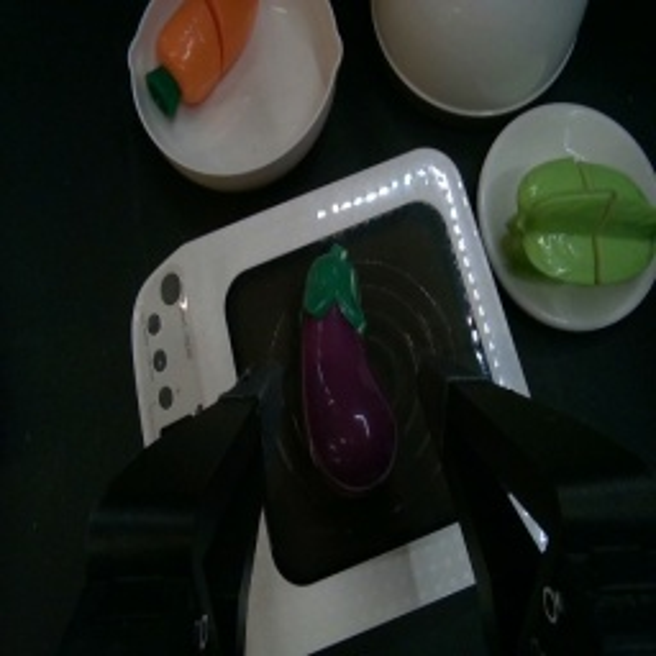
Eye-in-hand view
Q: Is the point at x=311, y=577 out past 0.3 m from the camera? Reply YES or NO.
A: NO
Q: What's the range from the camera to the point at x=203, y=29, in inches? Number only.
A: 8.3
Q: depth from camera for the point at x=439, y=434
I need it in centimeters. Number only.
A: 12.8
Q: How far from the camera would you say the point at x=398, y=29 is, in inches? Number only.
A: 8.6
